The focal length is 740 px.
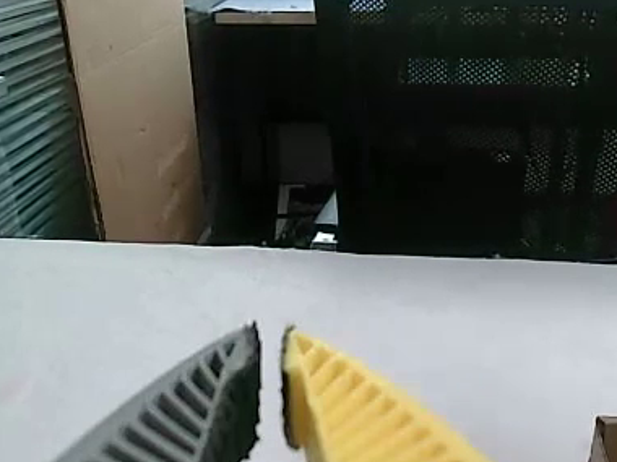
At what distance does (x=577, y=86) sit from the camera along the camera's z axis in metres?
0.63

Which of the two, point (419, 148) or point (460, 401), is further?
point (419, 148)

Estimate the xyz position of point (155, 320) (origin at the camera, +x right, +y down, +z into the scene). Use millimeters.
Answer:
(-86, 50, 414)

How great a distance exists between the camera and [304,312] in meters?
0.42

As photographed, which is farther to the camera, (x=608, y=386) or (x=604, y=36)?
(x=604, y=36)

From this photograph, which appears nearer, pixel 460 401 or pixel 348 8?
pixel 460 401

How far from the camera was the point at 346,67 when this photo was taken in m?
0.64

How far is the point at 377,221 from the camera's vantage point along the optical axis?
28.33 inches

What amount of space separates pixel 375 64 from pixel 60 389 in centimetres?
39.7

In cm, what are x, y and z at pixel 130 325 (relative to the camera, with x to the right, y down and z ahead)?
(-9.9, 5.2, 41.0)

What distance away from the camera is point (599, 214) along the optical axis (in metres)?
0.69

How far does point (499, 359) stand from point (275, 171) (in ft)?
4.38

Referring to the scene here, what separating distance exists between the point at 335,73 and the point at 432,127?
0.336ft

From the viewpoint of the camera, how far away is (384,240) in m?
0.73

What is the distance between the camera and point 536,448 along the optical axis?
1.105 ft

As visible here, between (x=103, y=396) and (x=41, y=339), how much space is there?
2.29 inches

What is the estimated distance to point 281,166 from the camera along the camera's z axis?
1685 millimetres

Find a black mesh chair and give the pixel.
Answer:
[577, 109]
